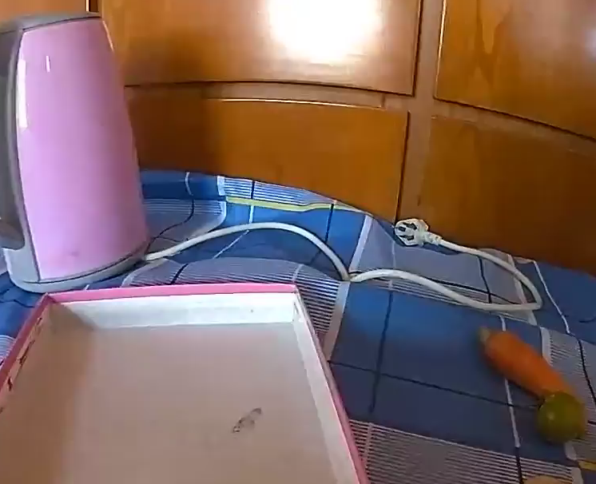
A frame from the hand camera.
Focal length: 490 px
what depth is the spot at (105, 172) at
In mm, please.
It's roughly 397 mm from the lens.
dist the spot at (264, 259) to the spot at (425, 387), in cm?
My estimate is 18.0 cm.
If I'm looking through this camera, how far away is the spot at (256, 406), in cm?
Depth: 26.8 cm.
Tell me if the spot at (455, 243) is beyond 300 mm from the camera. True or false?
true
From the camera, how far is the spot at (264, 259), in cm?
42.3 cm, roughly.
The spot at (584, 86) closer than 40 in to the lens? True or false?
true
